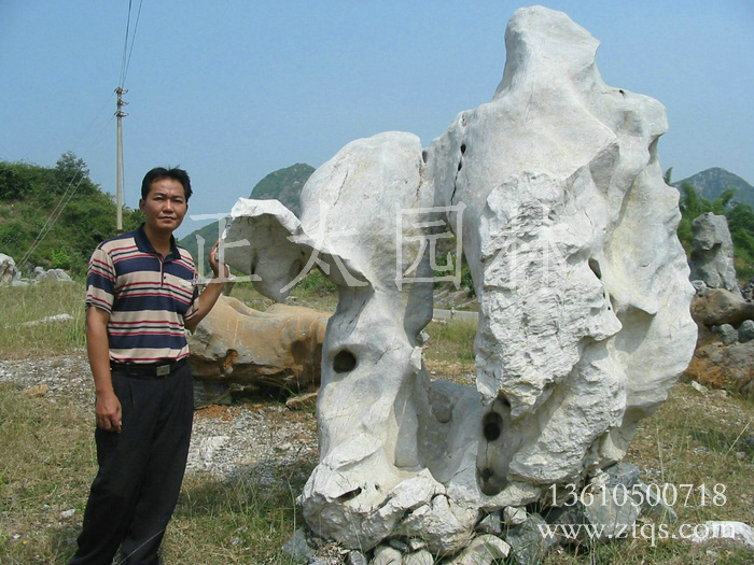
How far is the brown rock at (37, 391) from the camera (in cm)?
558.2
